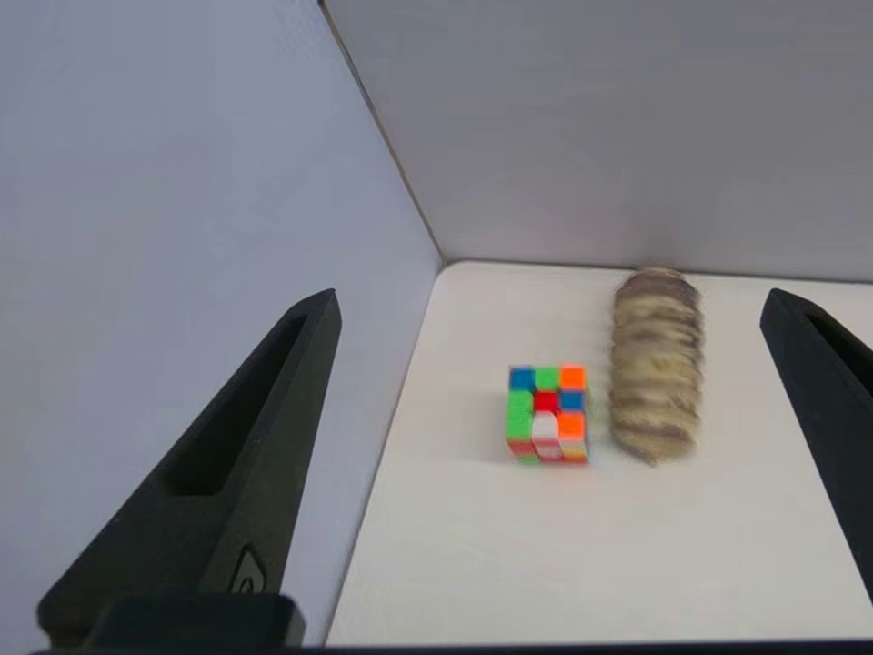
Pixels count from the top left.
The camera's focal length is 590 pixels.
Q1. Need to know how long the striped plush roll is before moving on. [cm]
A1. Around 15.7 cm, longest side.

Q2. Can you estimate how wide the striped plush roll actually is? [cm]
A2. 6.9 cm, roughly.

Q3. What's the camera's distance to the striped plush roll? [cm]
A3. About 43.2 cm.

